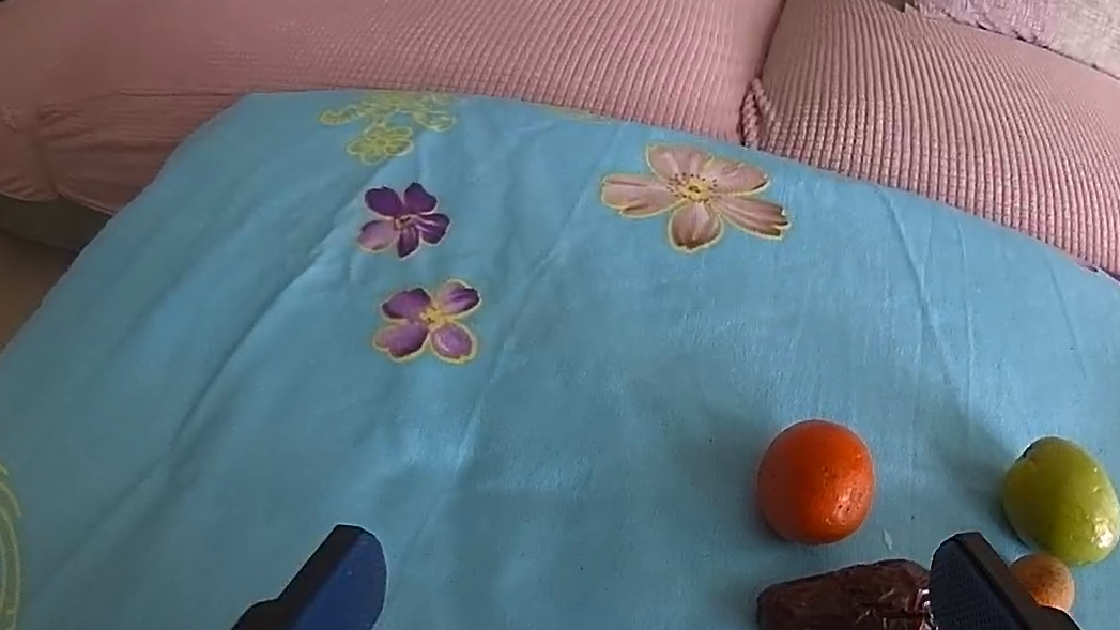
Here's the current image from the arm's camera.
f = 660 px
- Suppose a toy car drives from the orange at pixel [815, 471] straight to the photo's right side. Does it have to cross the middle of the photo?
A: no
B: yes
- A
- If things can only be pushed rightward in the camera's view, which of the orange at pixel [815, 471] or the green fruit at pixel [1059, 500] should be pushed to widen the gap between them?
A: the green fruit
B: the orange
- A
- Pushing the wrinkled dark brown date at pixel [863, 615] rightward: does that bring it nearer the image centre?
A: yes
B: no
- B
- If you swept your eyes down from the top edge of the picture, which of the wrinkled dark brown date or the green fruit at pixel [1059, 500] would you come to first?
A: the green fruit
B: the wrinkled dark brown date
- A
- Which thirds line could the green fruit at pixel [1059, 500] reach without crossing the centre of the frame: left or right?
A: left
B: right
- B
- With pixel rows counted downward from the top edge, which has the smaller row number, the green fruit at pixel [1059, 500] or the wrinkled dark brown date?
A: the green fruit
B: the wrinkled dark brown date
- A
